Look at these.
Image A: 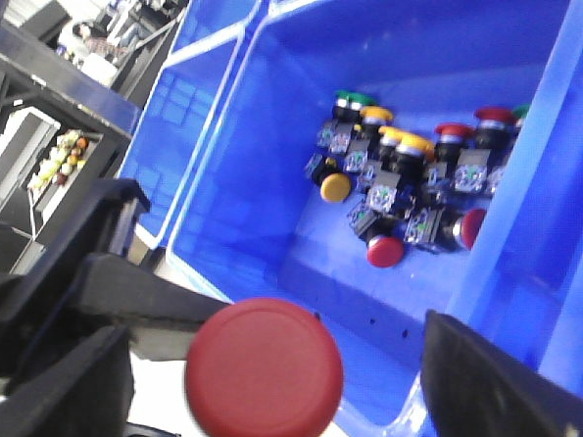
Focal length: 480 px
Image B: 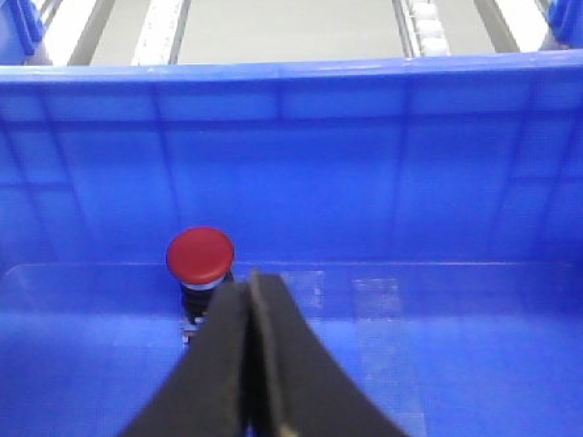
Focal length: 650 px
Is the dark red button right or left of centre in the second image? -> left
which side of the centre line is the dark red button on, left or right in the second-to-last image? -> right
